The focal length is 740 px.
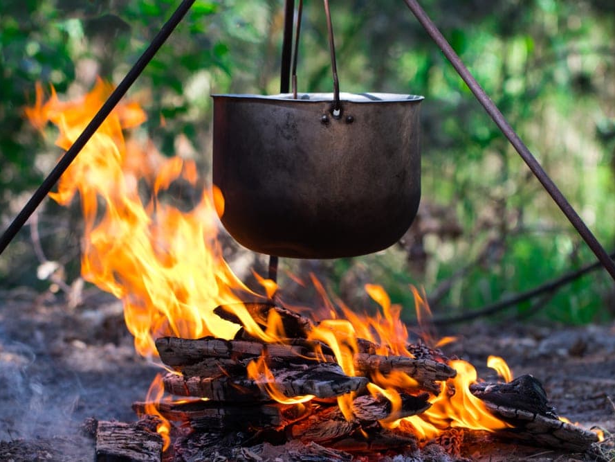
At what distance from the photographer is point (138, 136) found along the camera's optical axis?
5.91m

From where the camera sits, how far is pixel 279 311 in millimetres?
2429

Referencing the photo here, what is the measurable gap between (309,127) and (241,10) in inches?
157

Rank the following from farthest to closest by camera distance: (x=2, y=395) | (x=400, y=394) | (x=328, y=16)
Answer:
(x=2, y=395), (x=400, y=394), (x=328, y=16)

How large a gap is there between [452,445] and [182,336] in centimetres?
103

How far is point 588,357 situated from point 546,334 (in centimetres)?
44

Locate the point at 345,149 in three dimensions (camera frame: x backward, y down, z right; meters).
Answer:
(-2.04, -0.22, 0.10)

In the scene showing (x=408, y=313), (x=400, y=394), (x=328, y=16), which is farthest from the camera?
(x=408, y=313)

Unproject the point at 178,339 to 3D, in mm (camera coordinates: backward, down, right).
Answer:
(-2283, 334, -398)

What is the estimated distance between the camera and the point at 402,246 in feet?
14.0

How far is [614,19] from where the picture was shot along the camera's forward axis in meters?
5.13

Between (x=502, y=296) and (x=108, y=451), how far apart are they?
3.36 m

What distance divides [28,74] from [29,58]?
3.3 inches

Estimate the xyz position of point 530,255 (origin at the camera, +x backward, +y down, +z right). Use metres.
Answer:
(-5.33, 0.17, 1.59)

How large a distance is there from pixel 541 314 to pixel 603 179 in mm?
2239

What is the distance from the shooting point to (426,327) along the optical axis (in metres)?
4.01

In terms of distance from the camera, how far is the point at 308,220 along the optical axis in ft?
6.77

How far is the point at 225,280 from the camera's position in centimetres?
278

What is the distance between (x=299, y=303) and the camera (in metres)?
4.13

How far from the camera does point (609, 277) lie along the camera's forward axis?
4.59 metres

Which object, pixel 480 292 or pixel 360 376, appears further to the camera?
pixel 480 292

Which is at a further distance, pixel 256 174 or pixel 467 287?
pixel 467 287

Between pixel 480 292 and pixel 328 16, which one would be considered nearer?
pixel 328 16
